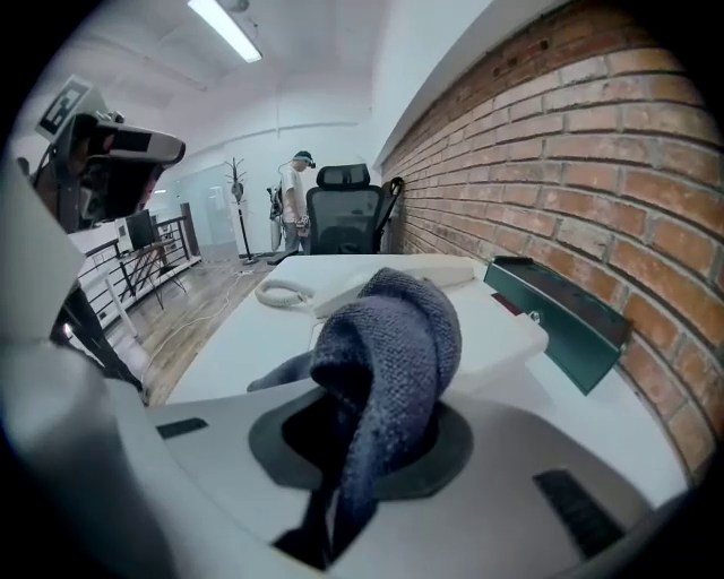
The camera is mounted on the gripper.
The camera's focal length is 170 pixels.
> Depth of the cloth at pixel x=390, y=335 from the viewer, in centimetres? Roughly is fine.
About 6 centimetres from the camera.
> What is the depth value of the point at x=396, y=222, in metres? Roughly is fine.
The point at x=396, y=222 sits about 1.58 metres away.
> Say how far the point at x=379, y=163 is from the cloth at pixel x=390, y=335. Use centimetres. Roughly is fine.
It's about 264 centimetres.
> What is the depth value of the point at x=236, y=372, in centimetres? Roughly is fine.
Estimated at 14 centimetres.
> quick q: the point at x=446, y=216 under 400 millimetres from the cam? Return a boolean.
false
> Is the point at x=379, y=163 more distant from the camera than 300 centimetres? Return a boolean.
false
